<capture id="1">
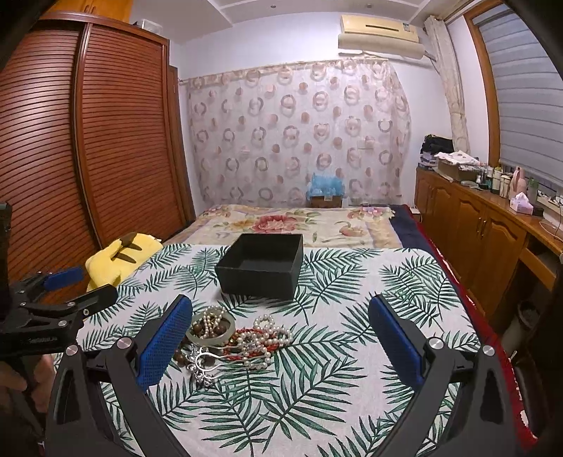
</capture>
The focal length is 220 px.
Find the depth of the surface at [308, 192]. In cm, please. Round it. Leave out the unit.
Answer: 217
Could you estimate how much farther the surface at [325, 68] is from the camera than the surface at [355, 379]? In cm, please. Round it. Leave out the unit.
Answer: 142
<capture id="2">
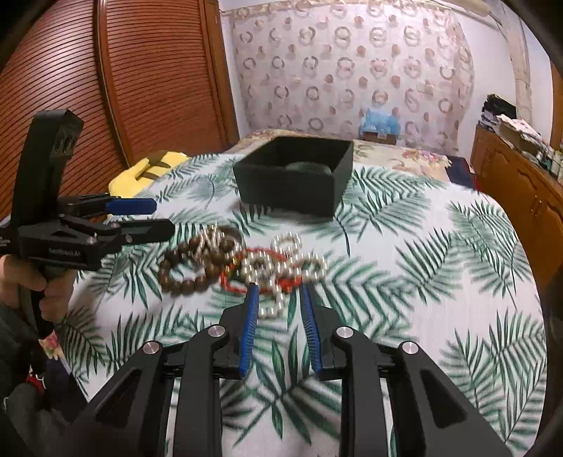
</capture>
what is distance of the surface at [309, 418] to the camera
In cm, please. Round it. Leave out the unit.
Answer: 10
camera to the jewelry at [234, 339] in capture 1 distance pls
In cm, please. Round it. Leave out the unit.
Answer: 26
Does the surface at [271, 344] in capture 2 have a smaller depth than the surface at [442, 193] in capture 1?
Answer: Yep
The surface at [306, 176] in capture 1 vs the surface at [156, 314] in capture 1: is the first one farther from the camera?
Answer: Yep
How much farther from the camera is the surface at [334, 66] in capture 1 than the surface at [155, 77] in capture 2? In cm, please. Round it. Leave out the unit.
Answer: 90
